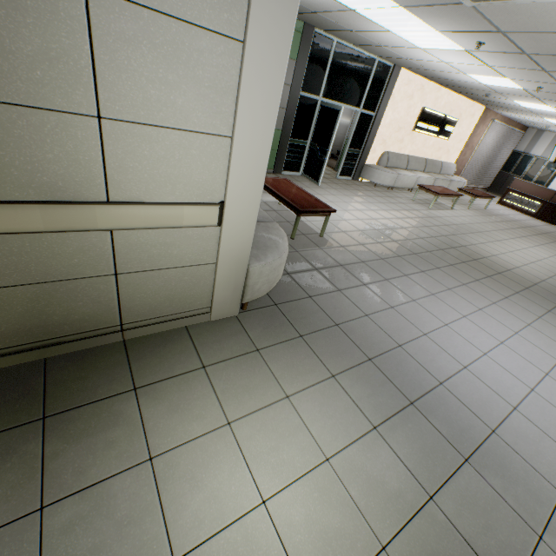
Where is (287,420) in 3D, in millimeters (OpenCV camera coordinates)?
(67, 1043, 2029)

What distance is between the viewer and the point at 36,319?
72.2 inches

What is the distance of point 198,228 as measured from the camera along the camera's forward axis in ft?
6.78

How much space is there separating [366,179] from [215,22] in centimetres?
903

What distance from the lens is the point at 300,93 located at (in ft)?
23.1

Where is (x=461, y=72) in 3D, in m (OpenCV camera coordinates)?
(4.44, -4.97, 6.72)

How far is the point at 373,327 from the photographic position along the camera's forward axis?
10.4 ft

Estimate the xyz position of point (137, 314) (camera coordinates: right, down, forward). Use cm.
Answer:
(-112, 29, 222)

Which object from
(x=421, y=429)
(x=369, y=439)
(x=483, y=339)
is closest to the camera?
(x=369, y=439)

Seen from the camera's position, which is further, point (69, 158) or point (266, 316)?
point (266, 316)

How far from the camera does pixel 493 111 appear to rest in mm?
11719

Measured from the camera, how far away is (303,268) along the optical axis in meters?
3.91

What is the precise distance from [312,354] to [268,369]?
47cm

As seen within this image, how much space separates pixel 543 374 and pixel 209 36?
4.46 metres

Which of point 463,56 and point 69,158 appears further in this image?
point 463,56

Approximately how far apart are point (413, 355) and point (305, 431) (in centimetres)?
156

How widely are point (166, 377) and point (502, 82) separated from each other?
30.4 ft

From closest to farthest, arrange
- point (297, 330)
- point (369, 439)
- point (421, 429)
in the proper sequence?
point (369, 439) → point (421, 429) → point (297, 330)

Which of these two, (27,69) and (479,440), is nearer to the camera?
(27,69)

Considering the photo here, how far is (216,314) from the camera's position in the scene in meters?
2.66

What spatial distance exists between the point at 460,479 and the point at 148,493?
6.78ft

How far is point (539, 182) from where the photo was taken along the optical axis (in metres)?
13.6

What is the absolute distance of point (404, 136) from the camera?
9.81 m
